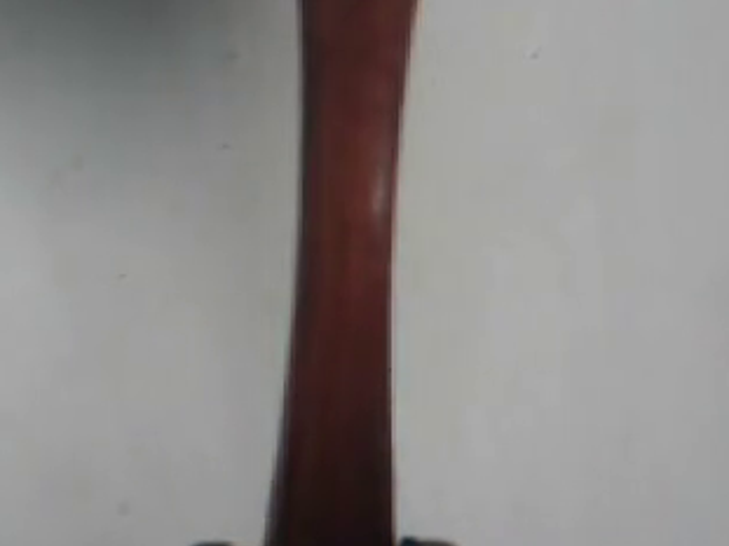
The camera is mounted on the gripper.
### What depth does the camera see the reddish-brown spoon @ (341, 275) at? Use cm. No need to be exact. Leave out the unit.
10

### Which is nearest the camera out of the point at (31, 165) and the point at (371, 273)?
point at (371, 273)

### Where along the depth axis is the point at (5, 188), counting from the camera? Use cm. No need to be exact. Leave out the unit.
21

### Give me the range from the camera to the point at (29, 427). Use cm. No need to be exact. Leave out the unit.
23

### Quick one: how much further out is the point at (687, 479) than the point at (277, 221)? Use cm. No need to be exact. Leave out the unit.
13

